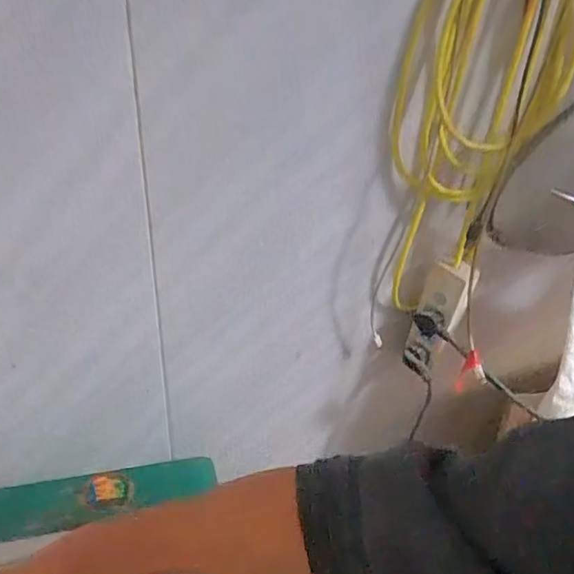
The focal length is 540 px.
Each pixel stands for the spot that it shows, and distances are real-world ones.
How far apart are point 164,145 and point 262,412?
1.406ft

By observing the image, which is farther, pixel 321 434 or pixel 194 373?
pixel 321 434

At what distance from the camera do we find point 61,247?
587mm

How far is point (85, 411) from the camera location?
721 mm

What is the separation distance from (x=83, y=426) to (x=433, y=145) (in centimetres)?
56.7

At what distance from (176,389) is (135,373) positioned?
0.068 m

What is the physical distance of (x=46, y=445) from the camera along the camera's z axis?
0.713 m

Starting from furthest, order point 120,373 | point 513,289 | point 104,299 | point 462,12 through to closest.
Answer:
1. point 513,289
2. point 120,373
3. point 104,299
4. point 462,12

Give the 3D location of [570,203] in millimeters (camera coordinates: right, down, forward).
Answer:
(308, -82, 639)

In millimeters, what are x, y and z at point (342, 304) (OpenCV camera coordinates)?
(74, 31, 754)

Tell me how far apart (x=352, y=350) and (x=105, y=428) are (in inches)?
14.71

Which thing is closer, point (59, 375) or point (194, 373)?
point (59, 375)

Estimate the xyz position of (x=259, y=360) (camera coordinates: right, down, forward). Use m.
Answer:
(-0.040, 0.108, 0.759)

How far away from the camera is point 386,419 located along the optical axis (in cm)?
92.2

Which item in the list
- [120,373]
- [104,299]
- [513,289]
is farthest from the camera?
[513,289]

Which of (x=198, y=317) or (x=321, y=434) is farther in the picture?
(x=321, y=434)

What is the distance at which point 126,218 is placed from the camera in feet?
1.955

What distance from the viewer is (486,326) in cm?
88.9

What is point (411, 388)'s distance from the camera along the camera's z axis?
887 mm

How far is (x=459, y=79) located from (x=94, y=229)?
1.338ft

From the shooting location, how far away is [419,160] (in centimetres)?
65.9

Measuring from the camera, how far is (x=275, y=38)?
1.872 ft

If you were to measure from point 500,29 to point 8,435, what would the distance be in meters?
0.736
